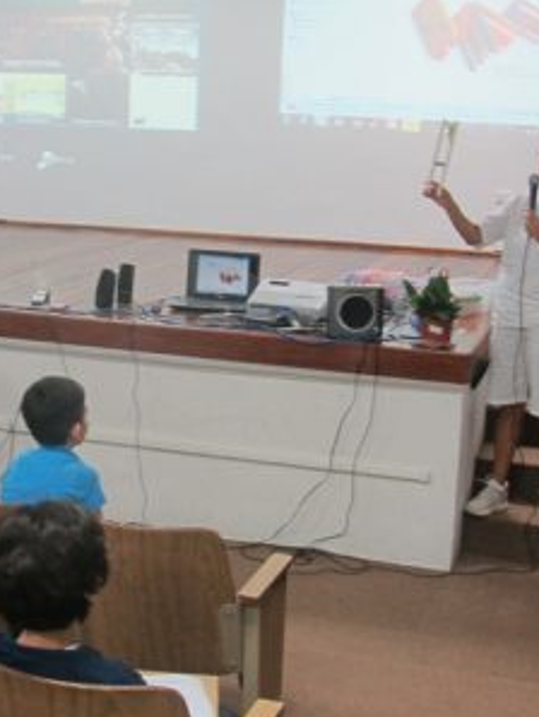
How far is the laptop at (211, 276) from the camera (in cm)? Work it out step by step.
Endpoints: (173, 308), (260, 255)
Real size ≈ 41.5 cm
Size in pixels = sqrt((260 - 173)^2 + (308 - 255)^2) = 102 px
Focal length ≈ 1290 px
Depth = focal length * real size / size in pixels = 1290 * 41.5 / 102 = 524.9 cm
